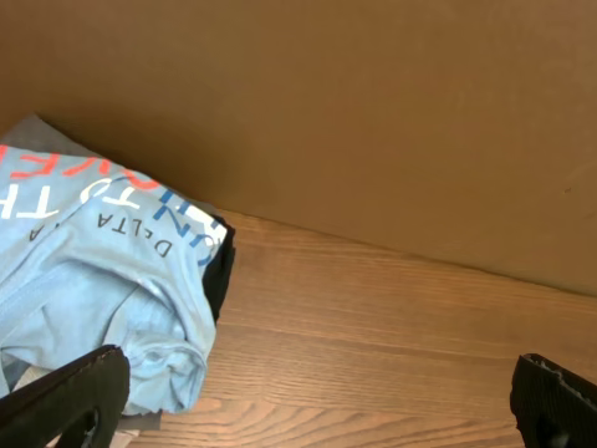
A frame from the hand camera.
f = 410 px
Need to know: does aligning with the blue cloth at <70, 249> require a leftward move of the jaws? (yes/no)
Yes
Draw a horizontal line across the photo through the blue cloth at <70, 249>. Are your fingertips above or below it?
Below
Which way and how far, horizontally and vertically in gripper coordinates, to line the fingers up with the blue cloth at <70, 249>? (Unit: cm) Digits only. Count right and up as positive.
(-19.6, -8.2)
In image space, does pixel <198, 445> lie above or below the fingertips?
Below
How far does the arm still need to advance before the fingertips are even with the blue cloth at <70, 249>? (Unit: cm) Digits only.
20.1
